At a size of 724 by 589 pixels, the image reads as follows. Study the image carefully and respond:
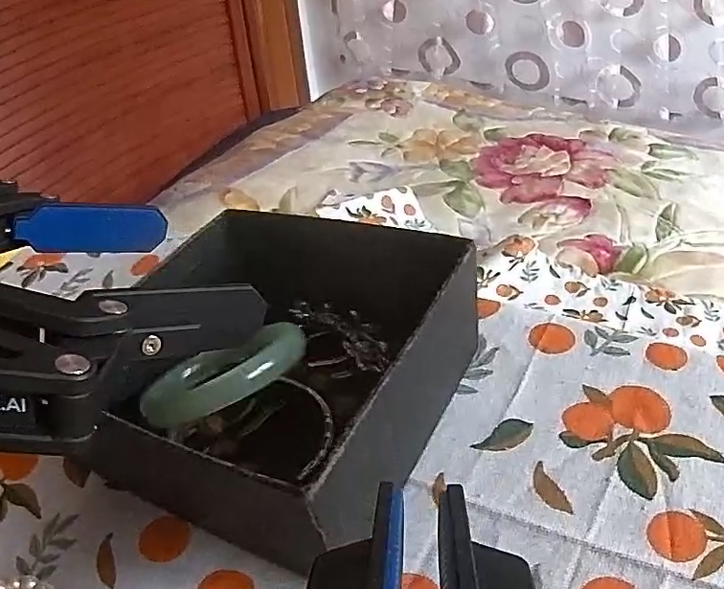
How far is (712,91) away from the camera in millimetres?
1596

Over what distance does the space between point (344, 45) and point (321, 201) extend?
4.790 feet

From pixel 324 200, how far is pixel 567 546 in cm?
85.4

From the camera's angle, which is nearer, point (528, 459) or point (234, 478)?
point (234, 478)

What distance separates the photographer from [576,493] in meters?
0.186

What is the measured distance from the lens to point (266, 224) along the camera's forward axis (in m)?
0.268

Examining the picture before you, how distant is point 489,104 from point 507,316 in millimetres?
1134

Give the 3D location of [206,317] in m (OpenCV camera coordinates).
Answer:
(-0.040, 0.005, 0.150)

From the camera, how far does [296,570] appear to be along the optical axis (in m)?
0.176

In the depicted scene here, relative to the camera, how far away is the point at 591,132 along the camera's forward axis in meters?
1.129

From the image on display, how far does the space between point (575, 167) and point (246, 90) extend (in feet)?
2.550

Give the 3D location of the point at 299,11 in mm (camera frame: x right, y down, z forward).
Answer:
(-271, -1143, 2186)

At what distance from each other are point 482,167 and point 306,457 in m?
0.935

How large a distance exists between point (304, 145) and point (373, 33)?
3.975ft

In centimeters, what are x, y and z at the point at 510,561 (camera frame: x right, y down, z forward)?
(2.5, 4.5, 8.9)

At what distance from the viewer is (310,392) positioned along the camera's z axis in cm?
22.2

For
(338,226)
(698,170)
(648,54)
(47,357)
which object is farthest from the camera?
(648,54)

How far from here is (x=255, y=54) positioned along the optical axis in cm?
130.9

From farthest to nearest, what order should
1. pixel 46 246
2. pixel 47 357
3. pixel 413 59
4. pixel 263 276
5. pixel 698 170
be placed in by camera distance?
pixel 413 59
pixel 698 170
pixel 263 276
pixel 46 246
pixel 47 357

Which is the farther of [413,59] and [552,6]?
[413,59]

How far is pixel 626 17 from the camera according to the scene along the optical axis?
1.619m

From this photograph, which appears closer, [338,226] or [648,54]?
[338,226]

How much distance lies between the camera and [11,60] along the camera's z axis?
798 millimetres
